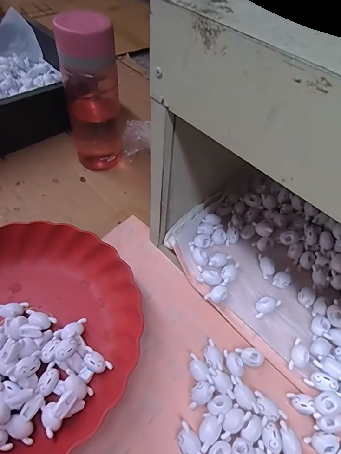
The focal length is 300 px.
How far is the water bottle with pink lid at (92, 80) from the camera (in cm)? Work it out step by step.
Edges: (78, 10), (108, 169)
True span ≈ 22.9 cm
Span in pixels = sqrt((108 - 78)^2 + (169 - 10)^2) = 162 px
Distance from the camera = focal length * true span / span in pixels = 300 * 22.9 / 162 = 42.4 cm
